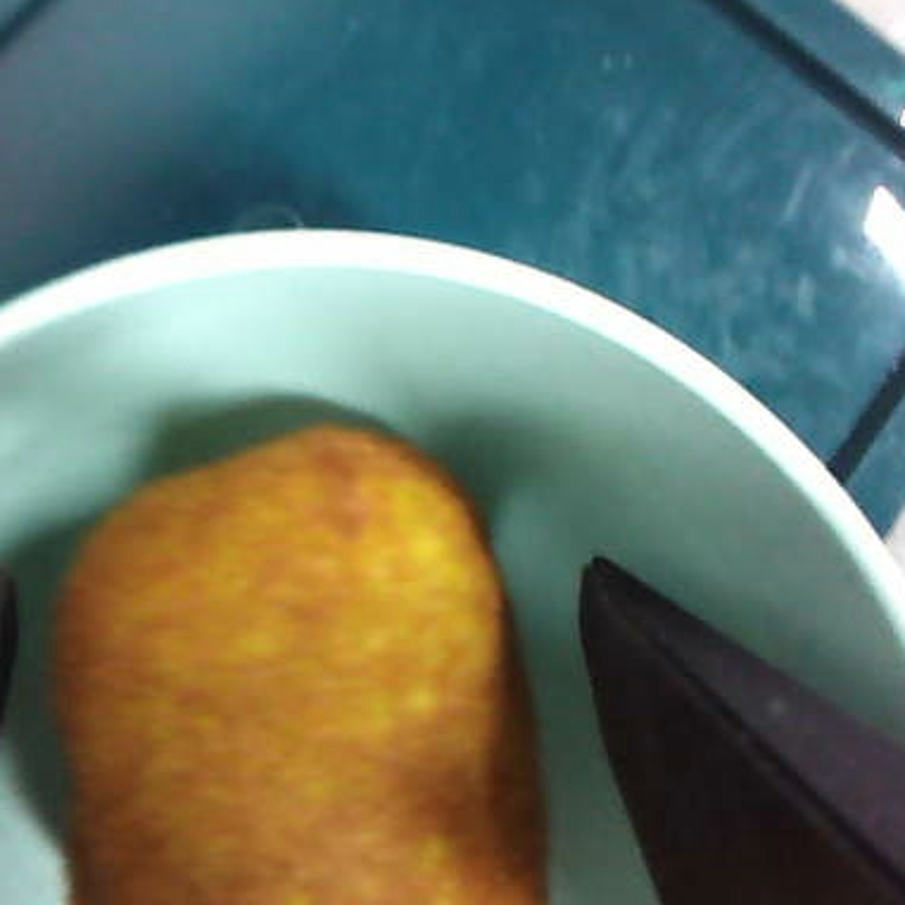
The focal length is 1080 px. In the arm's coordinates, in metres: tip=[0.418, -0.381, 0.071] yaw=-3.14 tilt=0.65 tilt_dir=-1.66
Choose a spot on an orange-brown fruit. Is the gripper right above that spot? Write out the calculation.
Orange-brown fruit: at (286, 678)
Where the gripper would land: (311, 595)
Error right in the picture ≈ -0.003 m
Error up in the picture ≈ -0.009 m
Picture right, in the arm's axes = (cos(yaw), sin(yaw)) = (cos(-3.14), sin(-3.14)) = (-1.000, -0.002)
Picture up, in the arm's axes = (-sin(yaw), cos(yaw)) = (0.002, -1.000)
Move = error right · picture right + error up · picture up = -0.003 · (-1.000, -0.002) + (-0.009) · (0.002, -1.000) = (0.003, 0.009) m
Goal = tip + move = (0.418, -0.381) + (0.003, 0.009) = (0.421, -0.372) m
Length of the move = √(0.003² + 0.009²) = 0.009 m
Lined up (within 0.02 m)? 0.009 < 0.02, so yes
